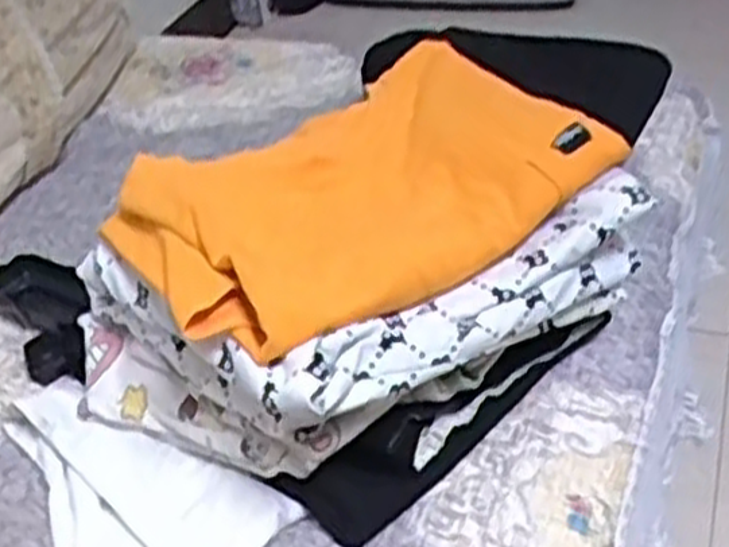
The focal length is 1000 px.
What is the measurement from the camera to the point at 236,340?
0.519m

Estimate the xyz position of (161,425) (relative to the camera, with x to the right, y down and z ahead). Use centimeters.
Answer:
(-12.1, 9.0, 60.0)

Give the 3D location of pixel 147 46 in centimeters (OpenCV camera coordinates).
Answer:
(-22.3, -23.4, 103.6)

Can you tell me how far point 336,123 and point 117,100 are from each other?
380mm

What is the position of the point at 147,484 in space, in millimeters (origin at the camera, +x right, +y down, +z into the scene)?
(-126, 123, 585)

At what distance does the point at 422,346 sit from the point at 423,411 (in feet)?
0.199

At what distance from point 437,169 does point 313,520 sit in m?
0.219

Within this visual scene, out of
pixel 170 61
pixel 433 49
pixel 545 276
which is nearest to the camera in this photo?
pixel 545 276

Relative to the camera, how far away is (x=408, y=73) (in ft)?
2.174

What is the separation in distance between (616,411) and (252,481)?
22.3 centimetres

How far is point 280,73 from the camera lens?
947mm

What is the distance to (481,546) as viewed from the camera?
535 mm

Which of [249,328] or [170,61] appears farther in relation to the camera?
[170,61]

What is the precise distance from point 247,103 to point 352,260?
0.420 metres

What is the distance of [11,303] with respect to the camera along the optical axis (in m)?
0.732

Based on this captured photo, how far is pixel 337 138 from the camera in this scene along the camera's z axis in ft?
2.071

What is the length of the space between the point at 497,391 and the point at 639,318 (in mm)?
131

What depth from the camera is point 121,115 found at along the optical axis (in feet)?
3.045

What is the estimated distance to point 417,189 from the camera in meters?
0.603

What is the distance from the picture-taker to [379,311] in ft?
1.756

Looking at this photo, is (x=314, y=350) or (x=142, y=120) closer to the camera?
(x=314, y=350)

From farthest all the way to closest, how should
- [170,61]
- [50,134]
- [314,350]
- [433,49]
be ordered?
[170,61]
[50,134]
[433,49]
[314,350]
